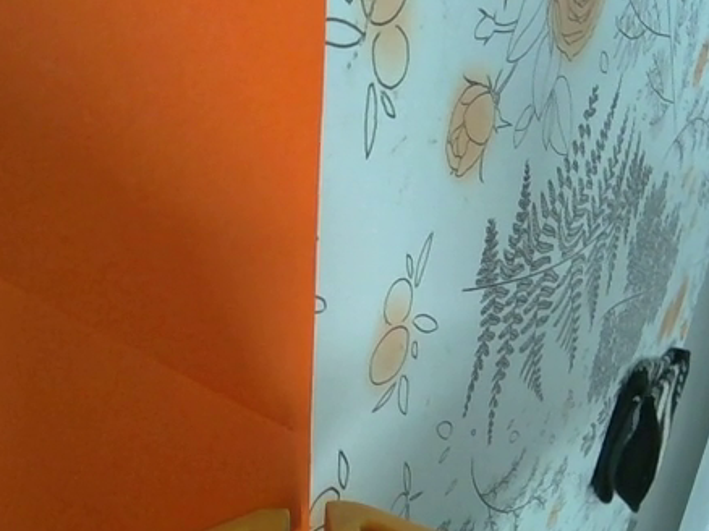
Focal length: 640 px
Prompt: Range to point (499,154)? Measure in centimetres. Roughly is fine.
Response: 13 centimeters

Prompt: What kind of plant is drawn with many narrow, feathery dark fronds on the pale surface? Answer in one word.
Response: Fern

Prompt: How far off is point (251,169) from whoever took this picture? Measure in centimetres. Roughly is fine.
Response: 7 centimeters

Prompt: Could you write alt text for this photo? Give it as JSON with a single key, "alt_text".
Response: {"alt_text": "A bright orange sheet-like surface beside a pale surface printed with botanical drawings, with a dark object near the right edge and gripper tips at the bottom."}

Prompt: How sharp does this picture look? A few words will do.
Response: Slightly soft and grainy

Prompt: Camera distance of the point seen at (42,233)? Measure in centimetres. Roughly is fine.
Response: 5 centimeters

